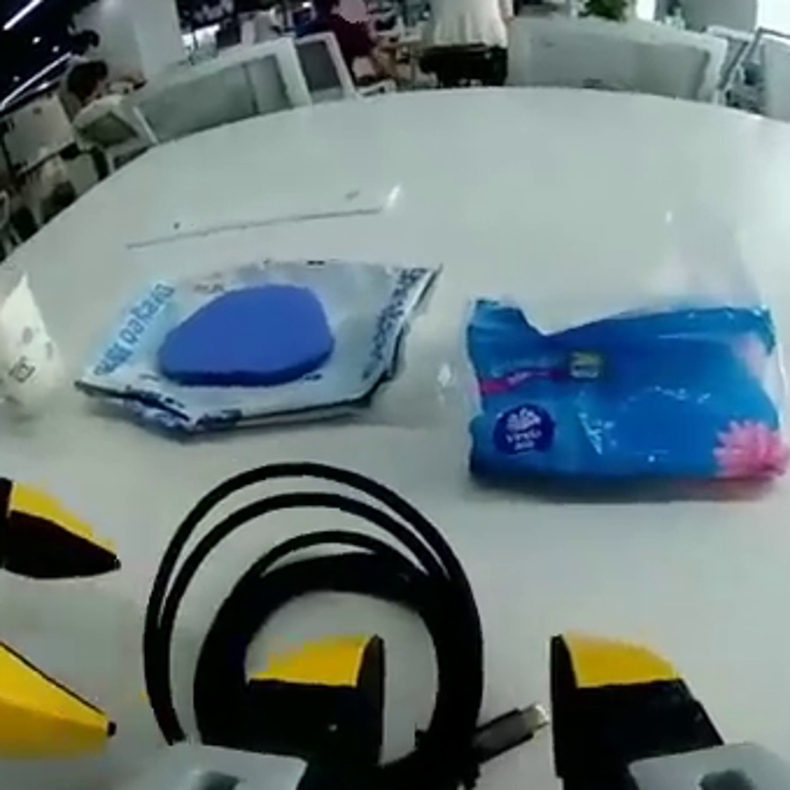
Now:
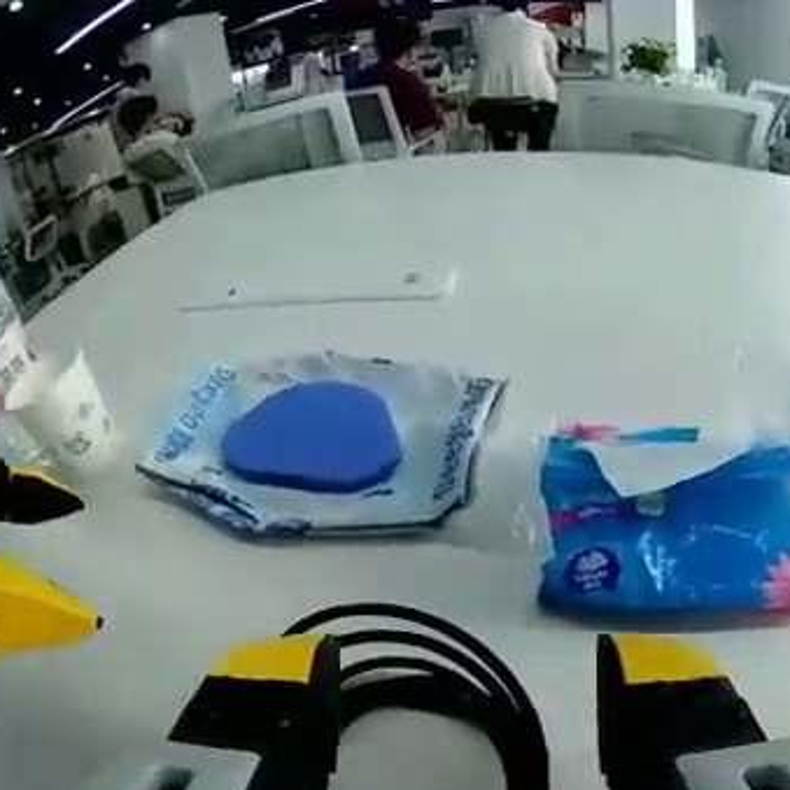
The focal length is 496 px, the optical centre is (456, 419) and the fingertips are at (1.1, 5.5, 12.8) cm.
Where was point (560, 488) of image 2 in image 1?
[489, 353]
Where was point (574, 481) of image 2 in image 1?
[504, 344]
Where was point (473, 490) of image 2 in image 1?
[400, 363]
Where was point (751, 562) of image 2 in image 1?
[698, 427]
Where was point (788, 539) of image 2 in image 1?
[737, 405]
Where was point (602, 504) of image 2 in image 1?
[534, 368]
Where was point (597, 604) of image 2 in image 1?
[533, 469]
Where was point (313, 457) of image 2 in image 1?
[246, 354]
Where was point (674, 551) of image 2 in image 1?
[612, 413]
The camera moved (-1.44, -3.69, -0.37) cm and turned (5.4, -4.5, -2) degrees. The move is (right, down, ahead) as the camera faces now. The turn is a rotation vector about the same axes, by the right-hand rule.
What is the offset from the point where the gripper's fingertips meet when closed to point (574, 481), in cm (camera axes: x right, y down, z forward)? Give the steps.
Match in image 1: (504, 344)
Lens distortion: small
With the camera's turn undone = (504, 344) rotated by (-5.4, 4.5, 2) degrees = (545, 393)
Shift in y = 393 − 481 = -88 px
Pixels from centre = 393 − 419 = -26 px
Depth = (focal length × move down − pixels from centre × move ahead) ÷ shift = (496 × (-3.69) − (-26) × (-0.37)) ÷ (-88) = (-1830.24 − 9.62) ÷ (-88) = -1839.86 ÷ (-88) = 20.9 cm
Right of the camera ≈ 5.1 cm
Down from the camera ≈ 2.7 cm
From the fingertips = (right, down, depth) − fingertips = (5.1, 2.7, 20.9) − (1.1, 5.5, 12.8) = (4.0, -2.8, 8.1) cm
Would the fingertips close on that exact spot? no
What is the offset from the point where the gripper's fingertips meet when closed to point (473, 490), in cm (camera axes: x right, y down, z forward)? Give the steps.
Match in image 1: (400, 363)
Lens distortion: small
With the camera's turn undone = (400, 363) rotated by (-5.4, 4.5, 2) degrees = (441, 409)
Shift in y = 409 − 490 = -81 px
Pixels from centre = 409 − 419 = -10 px
Depth = (focal length × move down − pixels from centre × move ahead) ÷ shift = (496 × (-3.69) − (-10) × (-0.37)) ÷ (-81) = (-1830.24 − 3.7) ÷ (-81) = -1833.94 ÷ (-81) = 22.6 cm
Right of the camera = (x − centre x) × depth ÷ focal length = (473 − 456) × 22.6 ÷ 496 = 0.8 cm
Down from the camera = (y − centre y) × depth ÷ focal length = (490 − 419) × 22.6 ÷ 496 = 3.2 cm
From the fingertips = (right, down, depth) − fingertips = (0.8, 3.2, 22.6) − (1.1, 5.5, 12.8) = (-0.3, -2.3, 9.8) cm
Would the fingertips close on that exact spot? no
